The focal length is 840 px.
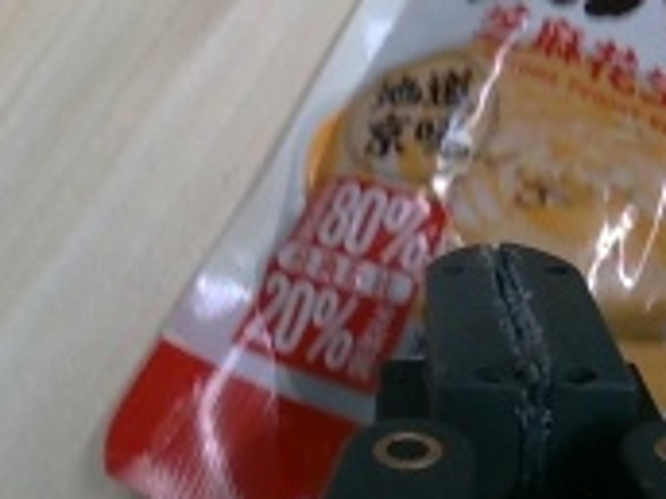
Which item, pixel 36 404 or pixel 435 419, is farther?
pixel 36 404

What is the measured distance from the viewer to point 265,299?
0.124 m

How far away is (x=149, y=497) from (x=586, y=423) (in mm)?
66

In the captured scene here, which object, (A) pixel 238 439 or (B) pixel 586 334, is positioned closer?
(B) pixel 586 334

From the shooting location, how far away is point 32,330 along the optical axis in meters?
0.131

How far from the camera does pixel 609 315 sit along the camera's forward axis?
11.6 centimetres

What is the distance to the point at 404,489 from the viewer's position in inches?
2.56

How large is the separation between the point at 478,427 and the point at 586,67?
0.075 meters

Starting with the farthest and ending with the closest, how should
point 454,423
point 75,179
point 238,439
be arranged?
point 75,179
point 238,439
point 454,423

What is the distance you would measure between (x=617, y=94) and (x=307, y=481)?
0.074 m

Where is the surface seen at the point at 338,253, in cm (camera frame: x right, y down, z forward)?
(0.1, 0.1, 12.3)

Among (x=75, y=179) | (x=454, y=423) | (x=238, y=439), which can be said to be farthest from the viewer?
(x=75, y=179)

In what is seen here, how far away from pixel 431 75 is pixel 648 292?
47mm

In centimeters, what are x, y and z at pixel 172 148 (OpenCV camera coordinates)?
(-2.6, -1.7, 14.3)

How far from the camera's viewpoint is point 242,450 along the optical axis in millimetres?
117

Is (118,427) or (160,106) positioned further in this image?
(160,106)

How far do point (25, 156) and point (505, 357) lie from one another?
95mm

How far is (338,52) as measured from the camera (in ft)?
0.474

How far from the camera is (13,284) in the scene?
134 millimetres

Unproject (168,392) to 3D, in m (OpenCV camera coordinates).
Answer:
(-0.023, 0.020, 0.120)

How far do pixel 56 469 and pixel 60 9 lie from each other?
0.262 ft

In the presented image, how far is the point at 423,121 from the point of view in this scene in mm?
128

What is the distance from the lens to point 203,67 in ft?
0.491
